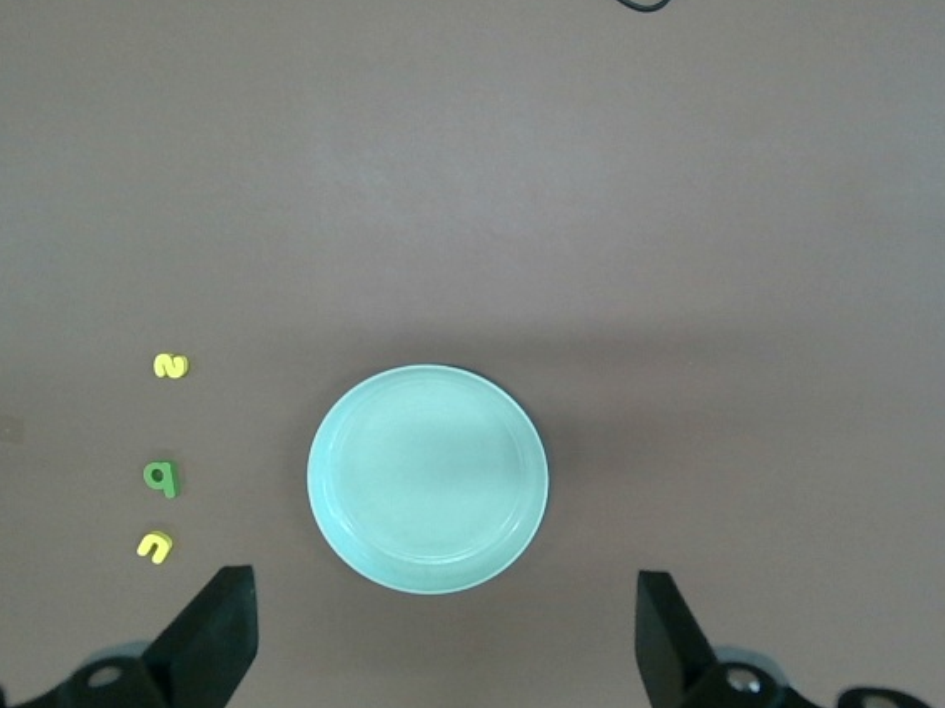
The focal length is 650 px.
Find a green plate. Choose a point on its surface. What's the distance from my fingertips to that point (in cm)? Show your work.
Where the fingertips would meet: at (452, 586), depth ≈ 16.4 cm
Green plate: at (428, 480), depth ≈ 55.2 cm
Ahead = object depth − fingertip depth = 55.2 − 16.4 = 38.8 cm
Right of the fingertips ≈ -4.6 cm
Down from the fingertips ≈ 5.0 cm
Straight-line distance = √(ahead² + right² + down²) = √(38.8² + (-4.6)² + 5.0²) = 39.4 cm
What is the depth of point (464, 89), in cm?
50.9
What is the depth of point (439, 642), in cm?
57.9
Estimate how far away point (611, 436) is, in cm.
55.1
